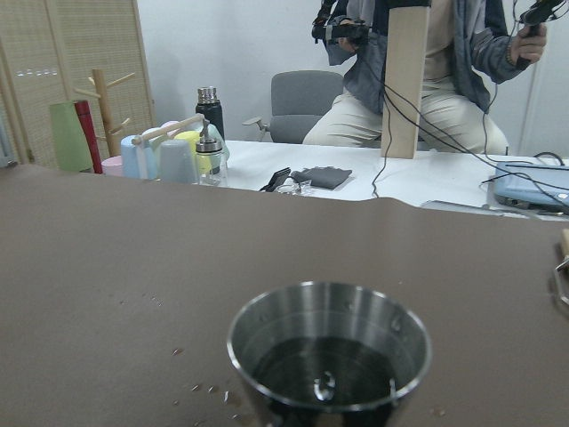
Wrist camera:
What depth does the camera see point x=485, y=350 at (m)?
I'd estimate 0.353m.

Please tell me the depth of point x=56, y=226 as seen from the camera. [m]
Depth: 0.622m.

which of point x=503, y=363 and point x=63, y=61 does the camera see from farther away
Probably point x=63, y=61.

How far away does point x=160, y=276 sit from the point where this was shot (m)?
Close to 0.482m.

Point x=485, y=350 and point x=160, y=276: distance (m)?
roughly 0.345m

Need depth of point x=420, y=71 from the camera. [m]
That's 1.097m.

